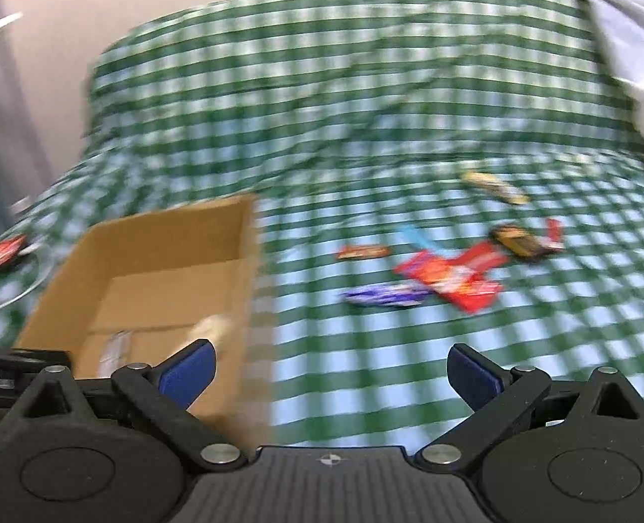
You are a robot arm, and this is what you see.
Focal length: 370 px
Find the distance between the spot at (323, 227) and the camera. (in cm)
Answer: 64.3
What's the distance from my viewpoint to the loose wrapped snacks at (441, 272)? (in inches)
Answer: 19.8
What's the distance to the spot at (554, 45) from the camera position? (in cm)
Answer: 63.9
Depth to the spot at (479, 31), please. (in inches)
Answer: 25.2
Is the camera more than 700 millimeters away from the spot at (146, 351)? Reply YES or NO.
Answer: NO
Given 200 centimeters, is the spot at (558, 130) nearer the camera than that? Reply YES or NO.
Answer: YES
